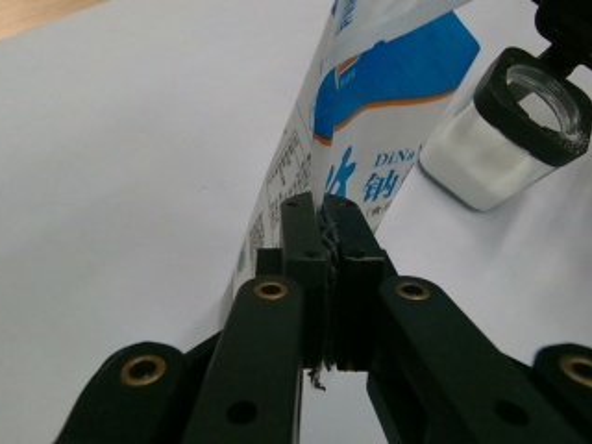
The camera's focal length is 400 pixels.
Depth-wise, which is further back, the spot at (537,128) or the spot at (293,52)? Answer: I'd go with the spot at (293,52).
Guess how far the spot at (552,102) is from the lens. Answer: It's about 27.9 centimetres away.
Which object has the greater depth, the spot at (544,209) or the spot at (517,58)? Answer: The spot at (544,209) is the farther one.
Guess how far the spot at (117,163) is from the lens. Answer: Roughly 23.4 centimetres.
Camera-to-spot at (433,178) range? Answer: I'd say 31.0 centimetres.
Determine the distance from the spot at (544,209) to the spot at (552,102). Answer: Looks like 10.0 centimetres.
